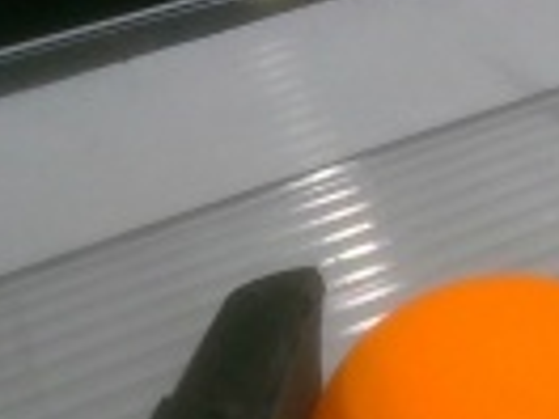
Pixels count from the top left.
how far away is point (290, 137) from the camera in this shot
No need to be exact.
~0.32 meters
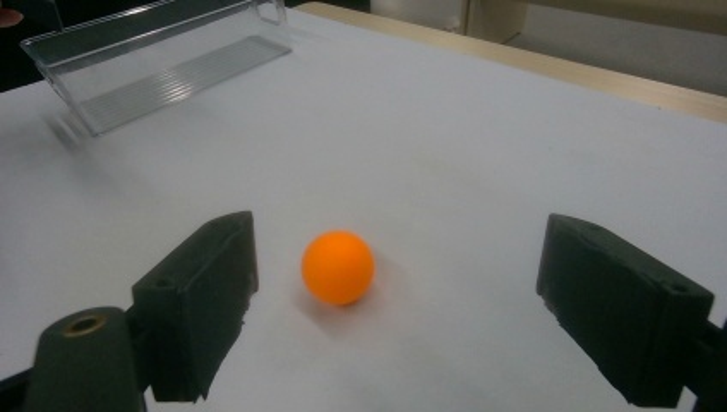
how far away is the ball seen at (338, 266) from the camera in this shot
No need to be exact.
~0.19 meters
